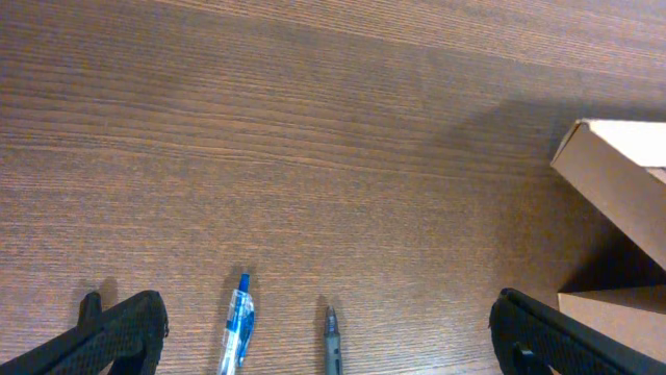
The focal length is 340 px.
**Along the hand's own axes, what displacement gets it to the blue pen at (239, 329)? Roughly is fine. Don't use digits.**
left: six centimetres, down: nine centimetres, forward: seven centimetres

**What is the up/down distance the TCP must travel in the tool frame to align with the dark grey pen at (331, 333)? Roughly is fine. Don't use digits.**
down: eleven centimetres

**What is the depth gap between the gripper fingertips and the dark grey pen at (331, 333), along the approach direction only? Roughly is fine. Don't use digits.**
eight centimetres

